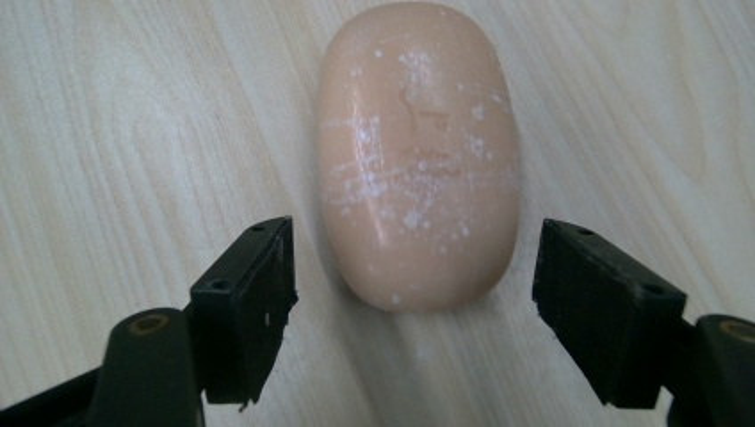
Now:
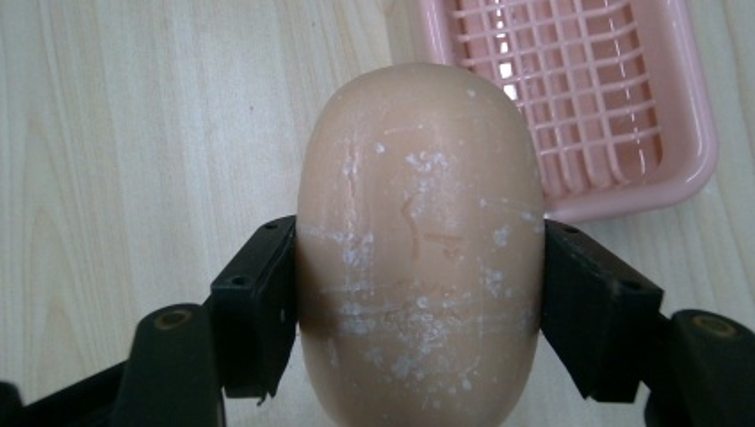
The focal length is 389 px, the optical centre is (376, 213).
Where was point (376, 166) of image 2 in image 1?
moved
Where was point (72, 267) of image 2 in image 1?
out of view
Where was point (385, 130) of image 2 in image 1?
moved
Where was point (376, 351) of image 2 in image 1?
moved
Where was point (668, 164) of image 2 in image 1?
out of view
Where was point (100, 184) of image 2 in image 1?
out of view
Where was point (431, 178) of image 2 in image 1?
moved
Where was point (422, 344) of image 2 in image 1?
moved
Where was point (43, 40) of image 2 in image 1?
out of view
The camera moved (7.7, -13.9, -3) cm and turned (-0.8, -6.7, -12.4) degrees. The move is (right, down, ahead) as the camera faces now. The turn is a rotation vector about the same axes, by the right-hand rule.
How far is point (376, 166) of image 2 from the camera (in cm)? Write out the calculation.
Same point in image 1: it moved, so can't triangulate
Estimated depth: about 7.3 cm
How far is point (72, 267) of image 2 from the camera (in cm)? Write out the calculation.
Same point in image 1: out of view, so can't triangulate
Estimated depth: about 17.0 cm
